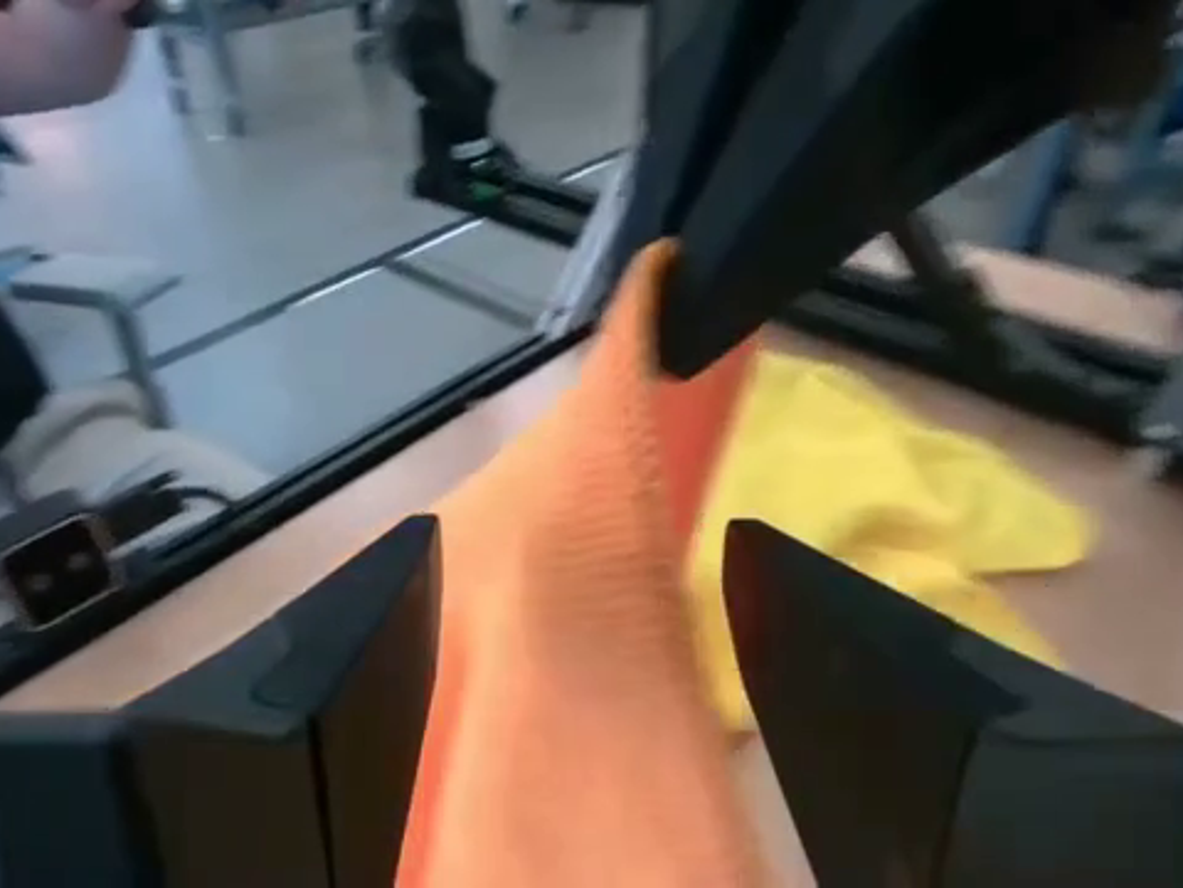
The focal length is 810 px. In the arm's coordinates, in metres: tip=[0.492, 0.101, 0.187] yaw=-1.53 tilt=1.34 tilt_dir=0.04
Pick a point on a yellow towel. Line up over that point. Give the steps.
Yellow towel: at (900, 494)
Spot straight below the gripper: below the picture
Error right in the picture ≈ 0.151 m
Error up in the picture ≈ 0.182 m
Picture right, in the arm's axes = (cos(yaw), sin(yaw)) = (cos(-1.53), sin(-1.53)) = (0.041, -0.999)
Picture up, in the arm's axes = (-sin(yaw), cos(yaw)) = (0.999, 0.041)
Move = error right * picture right + error up * picture up = 0.151 * (0.041, -0.999) + 0.182 * (0.999, 0.041) = (0.188, -0.143) m
Goal = tip + move = (0.492, 0.101) + (0.188, -0.143) = (0.680, -0.042) m
Distance to move = sqrt(0.188^2 + (-0.143)^2) = 0.236 m
Lined up to begin with (within 0.02 m)? 0.236 >= 0.02, so no
